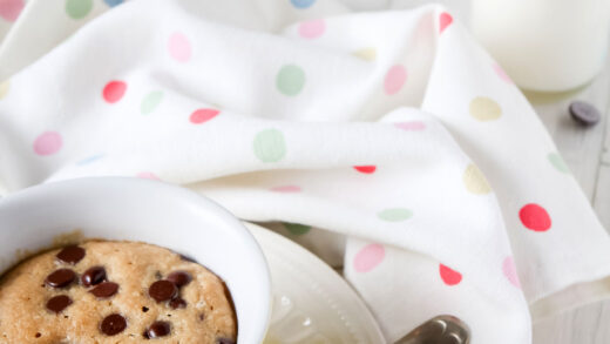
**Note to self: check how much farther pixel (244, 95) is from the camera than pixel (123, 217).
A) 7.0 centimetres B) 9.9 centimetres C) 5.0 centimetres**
B)

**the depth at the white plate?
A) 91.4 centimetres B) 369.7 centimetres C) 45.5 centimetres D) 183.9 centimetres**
C)

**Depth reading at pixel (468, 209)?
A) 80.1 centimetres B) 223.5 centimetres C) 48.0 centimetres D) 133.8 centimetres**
C)

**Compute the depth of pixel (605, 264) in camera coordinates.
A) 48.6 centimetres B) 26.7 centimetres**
A)

